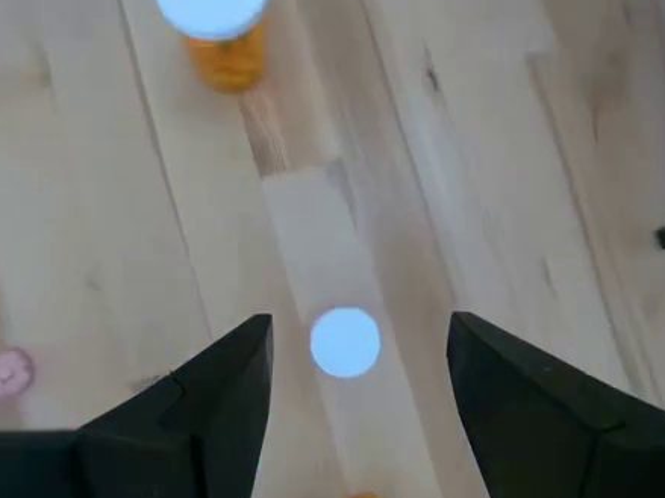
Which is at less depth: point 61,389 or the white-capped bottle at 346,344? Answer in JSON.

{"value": "white-capped bottle at 346,344"}

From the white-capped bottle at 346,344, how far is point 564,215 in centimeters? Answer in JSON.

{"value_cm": 15.1}

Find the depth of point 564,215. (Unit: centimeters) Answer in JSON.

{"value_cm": 26.2}

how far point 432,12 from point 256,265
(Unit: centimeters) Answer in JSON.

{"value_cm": 16.4}

